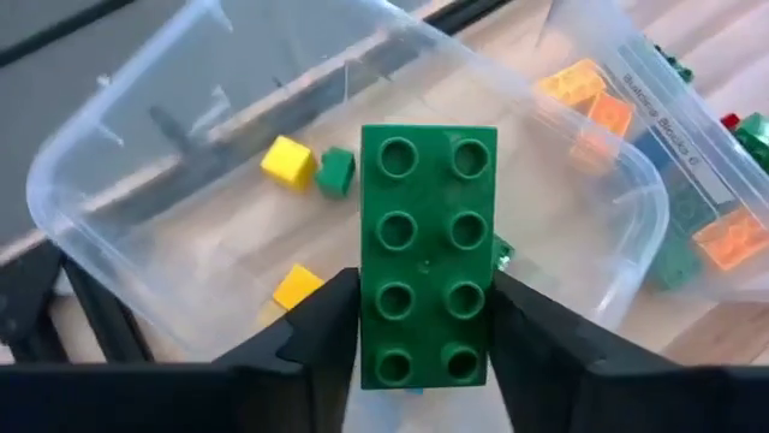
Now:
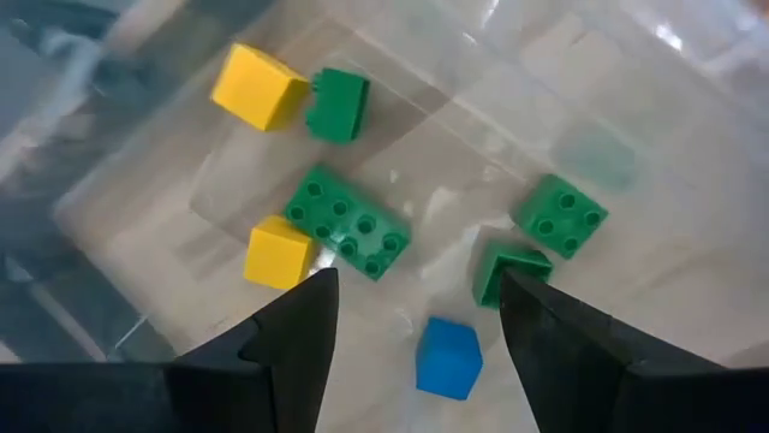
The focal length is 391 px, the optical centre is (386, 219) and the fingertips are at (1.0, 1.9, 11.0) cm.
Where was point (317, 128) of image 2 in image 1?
[321, 182]
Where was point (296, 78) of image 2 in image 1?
[312, 153]
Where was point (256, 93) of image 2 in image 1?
[288, 159]
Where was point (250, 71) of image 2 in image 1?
[288, 147]
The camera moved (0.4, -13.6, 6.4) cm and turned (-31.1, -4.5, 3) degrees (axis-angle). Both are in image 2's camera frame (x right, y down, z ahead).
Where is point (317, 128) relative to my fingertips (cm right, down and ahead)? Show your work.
Match in image 1: (321, 182)
Lens distortion: small
Without the rotation = (321, 182) rotated by (31.1, 4.5, -3) degrees = (333, -64)
Disparity in y = -64 - 128 = -192 px
Pixels from centre = -64 - 219 = -283 px
Depth = (focal length * move down - pixels from centre * move ahead) / disparity = (391 * (-13.6) - (-283) * 6.4) / (-192) = (-5317.6 - (-1811.2)) / (-192) = -3506.4 / (-192) = 18.3 cm
Right of the camera = (x - centre x) * depth / focal length = (317 - 386) * 18.3 / 391 = -3.2 cm
Down from the camera = (y - centre y) * depth / focal length = (128 - 219) * 18.3 / 391 = -4.3 cm
From the fingertips = (right, down, depth) - fingertips = (-3.2, -4.3, 18.3) - (1.0, 1.9, 11.0) = (-4.2, -6.2, 7.3) cm
Would the fingertips close on that exact spot? no
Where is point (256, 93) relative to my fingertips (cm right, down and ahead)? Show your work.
Match in image 1: (288, 159)
Lens distortion: small
Without the rotation = (288, 159) rotated by (31.1, 4.5, -3) degrees = (288, -96)
Disparity in y = -96 - 93 = -189 px
Pixels from centre = -96 - 219 = -315 px
Depth = (focal length * move down - pixels from centre * move ahead) / disparity = (391 * (-13.6) - (-315) * 6.4) / (-189) = (-5317.6 - (-2016)) / (-189) = -3301.6 / (-189) = 17.5 cm
Right of the camera = (x - centre x) * depth / focal length = (256 - 386) * 17.5 / 391 = -5.8 cm
Down from the camera = (y - centre y) * depth / focal length = (93 - 219) * 17.5 / 391 = -5.6 cm
From the fingertips = (right, down, depth) - fingertips = (-5.8, -5.6, 17.5) - (1.0, 1.9, 11.0) = (-6.8, -7.5, 6.5) cm
Would the fingertips close on that exact spot? no
